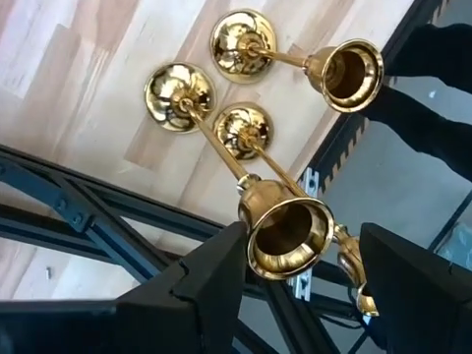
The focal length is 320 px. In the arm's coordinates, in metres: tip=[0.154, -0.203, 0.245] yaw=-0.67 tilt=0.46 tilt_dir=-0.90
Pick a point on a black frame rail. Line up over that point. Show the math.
Black frame rail: at (76, 206)
Going straight down, the gripper lands at: (179, 103)
Gap right in the image ≈ -0.099 m
Gap up in the image ≈ -0.065 m
Image right, in the arm's axes = (cos(yaw), sin(yaw)) = (cos(-0.67), sin(-0.67)) = (0.784, -0.621)
Image up, in the arm's axes = (-sin(yaw), cos(yaw)) = (0.621, 0.784)
Move = gap right × image right + gap up × image up = -0.099 × (0.784, -0.621) + (-0.065) × (0.621, 0.784) = (-0.118, 0.011) m
New position = tip + move = (0.154, -0.203) + (-0.118, 0.011) = (0.036, -0.192) m
Distance to move = √((-0.118)² + 0.011²) = 0.119 m
Lined up to begin with (within 0.02 m)? 0.119 ≥ 0.02, so no
